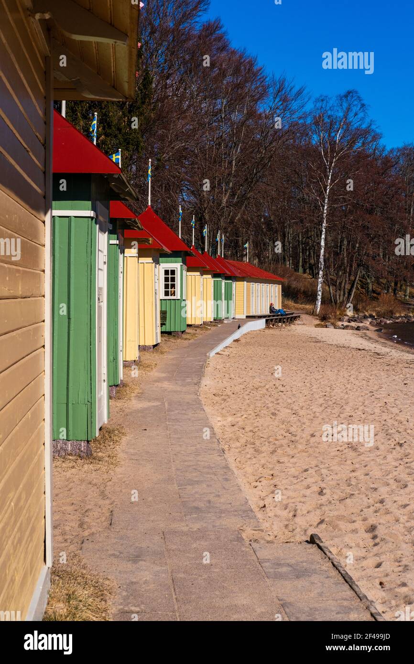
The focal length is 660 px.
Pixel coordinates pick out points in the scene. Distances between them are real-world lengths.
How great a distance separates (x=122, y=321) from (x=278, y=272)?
1832 inches

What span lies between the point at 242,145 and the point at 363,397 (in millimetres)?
35046

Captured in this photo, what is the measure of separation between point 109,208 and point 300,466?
4.35 metres

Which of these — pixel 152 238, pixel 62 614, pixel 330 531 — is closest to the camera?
pixel 62 614

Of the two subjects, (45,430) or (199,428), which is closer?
(45,430)

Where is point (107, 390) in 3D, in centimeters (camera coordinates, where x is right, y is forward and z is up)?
(-128, 848, -76)

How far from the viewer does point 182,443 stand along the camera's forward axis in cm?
806

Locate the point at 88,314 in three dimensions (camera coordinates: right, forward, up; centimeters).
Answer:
(-128, 713, 19)

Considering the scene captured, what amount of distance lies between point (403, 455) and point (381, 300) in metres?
47.9

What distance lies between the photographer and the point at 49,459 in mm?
3873

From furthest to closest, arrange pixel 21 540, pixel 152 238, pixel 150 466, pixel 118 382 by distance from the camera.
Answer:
pixel 152 238 > pixel 118 382 > pixel 150 466 > pixel 21 540

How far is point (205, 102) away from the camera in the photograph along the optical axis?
39250mm

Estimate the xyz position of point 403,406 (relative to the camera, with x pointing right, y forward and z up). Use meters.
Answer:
(3.55, 11.90, -1.35)

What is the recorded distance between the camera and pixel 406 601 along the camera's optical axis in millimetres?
4230

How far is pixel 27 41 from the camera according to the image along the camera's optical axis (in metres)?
3.04

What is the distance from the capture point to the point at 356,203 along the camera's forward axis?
152 feet

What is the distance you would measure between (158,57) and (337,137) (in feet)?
42.3

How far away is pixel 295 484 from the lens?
6.99 meters

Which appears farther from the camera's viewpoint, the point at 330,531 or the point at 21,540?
the point at 330,531

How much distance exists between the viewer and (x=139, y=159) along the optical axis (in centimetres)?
2748

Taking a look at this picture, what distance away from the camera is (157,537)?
4.98m

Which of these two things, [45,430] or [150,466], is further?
[150,466]

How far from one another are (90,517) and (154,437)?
294 cm
